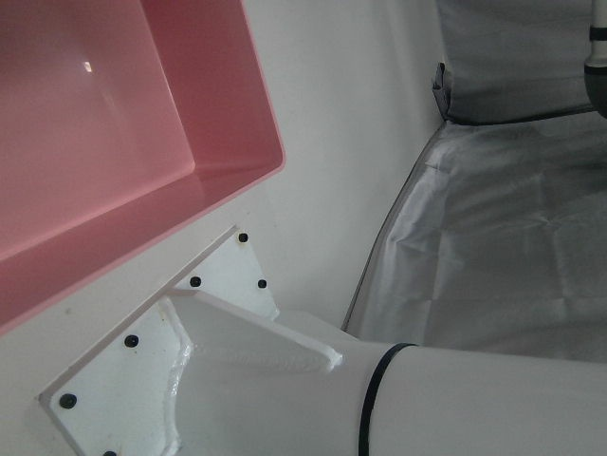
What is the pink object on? A white surface
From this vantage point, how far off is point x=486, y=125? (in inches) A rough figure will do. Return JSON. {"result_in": 47}
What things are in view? Pink bin, white bolted robot part, grey fabric, white surface
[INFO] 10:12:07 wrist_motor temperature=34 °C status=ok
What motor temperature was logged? The logged motor temperature was 34 °C.
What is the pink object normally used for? Storage
